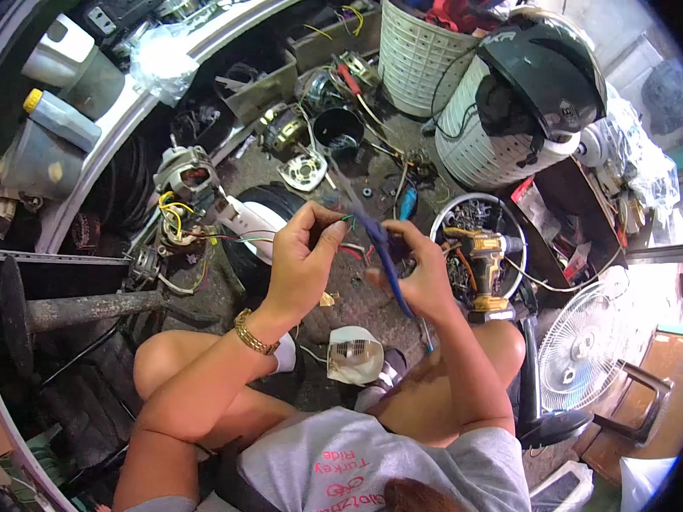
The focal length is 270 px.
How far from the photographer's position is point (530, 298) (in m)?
0.578

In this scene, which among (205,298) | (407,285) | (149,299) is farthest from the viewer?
(205,298)

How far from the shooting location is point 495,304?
0.531 m

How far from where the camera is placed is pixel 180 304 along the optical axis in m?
0.713

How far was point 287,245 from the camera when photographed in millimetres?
248

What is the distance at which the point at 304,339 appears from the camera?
678mm

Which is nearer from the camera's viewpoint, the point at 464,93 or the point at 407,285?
the point at 407,285

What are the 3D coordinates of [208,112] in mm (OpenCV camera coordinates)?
(-335, -370, 539)

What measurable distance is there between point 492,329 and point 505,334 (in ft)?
0.089

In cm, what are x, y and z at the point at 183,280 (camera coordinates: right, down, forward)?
(-49.3, 7.8, 71.8)

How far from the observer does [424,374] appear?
44.0 centimetres

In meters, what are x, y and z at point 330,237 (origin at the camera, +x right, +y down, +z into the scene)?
(-0.011, -0.018, 0.261)

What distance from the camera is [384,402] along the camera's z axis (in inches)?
17.45

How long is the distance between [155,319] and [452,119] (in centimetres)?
107.3

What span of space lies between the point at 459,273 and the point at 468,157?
0.935ft

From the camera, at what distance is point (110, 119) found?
332mm

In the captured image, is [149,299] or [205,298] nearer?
[149,299]

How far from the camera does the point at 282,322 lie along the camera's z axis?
24.7cm

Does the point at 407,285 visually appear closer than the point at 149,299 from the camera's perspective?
Yes

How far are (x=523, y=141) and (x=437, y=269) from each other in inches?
12.56

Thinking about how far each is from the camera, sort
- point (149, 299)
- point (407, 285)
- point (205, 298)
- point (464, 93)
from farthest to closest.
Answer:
1. point (205, 298)
2. point (149, 299)
3. point (464, 93)
4. point (407, 285)

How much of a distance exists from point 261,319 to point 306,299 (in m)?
0.050

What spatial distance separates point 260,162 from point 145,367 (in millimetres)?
643
